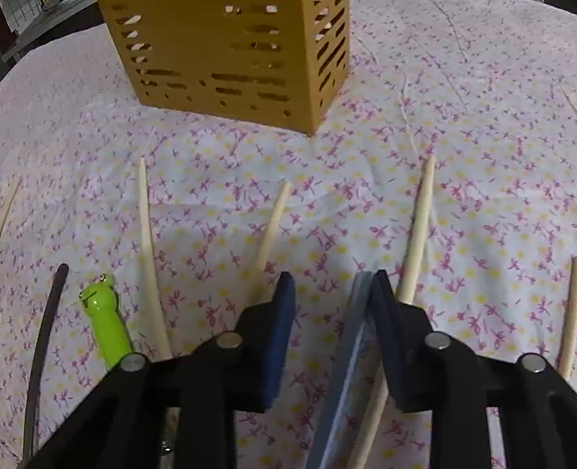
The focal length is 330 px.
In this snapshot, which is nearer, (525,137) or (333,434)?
(333,434)

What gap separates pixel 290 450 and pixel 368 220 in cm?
10.6

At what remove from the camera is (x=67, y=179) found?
19.8 centimetres

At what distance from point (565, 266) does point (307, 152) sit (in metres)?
0.151

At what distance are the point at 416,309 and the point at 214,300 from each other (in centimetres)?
8.7

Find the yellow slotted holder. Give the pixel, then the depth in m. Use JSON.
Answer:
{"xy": [225, 22], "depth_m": 0.138}

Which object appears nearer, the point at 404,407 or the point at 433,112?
the point at 404,407

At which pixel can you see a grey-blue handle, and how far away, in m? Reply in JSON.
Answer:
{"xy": [336, 403], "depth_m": 0.111}

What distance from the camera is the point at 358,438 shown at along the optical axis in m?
0.103

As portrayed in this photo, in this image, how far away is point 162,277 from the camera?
0.149 meters

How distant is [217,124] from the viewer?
0.197 meters

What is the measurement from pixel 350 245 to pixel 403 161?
0.189ft

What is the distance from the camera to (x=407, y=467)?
0.305ft

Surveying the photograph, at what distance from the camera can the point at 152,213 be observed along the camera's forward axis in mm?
169

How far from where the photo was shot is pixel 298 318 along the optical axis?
0.132m

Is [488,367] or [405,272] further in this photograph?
[405,272]

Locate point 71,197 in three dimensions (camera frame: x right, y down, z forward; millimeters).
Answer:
(-151, -20, 188)

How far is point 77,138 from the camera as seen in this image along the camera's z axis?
219mm

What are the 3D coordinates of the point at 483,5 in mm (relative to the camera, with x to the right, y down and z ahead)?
(220, -262, 255)
